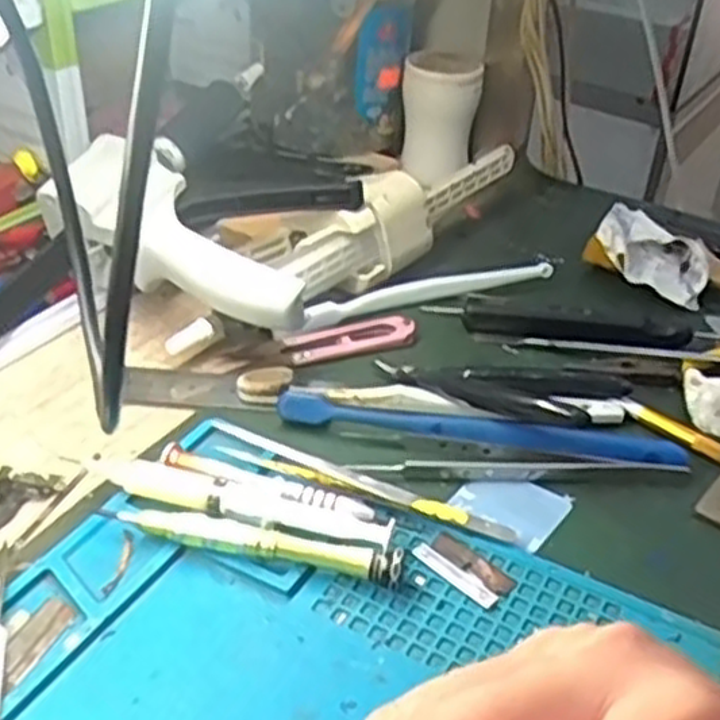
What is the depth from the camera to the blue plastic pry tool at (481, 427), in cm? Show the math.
Edge pixels: (278, 404), (688, 455)
True size across the line of sight ~ 19.0 cm
Size in pixels = sqrt((688 - 278)**2 + (455 - 404)**2) = 413 px
Focal length ~ 930 px
Depth = focal length * true size / size in pixels = 930 * 19.0 / 413 = 42.8 cm
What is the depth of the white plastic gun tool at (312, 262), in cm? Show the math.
Edge pixels: (73, 164), (506, 176)
True size across the line of sight ~ 26.1 cm
Size in pixels = sqrt((506 - 73)**2 + (176 - 164)**2) = 433 px
Depth = focal length * true size / size in pixels = 930 * 26.1 / 433 = 56.1 cm
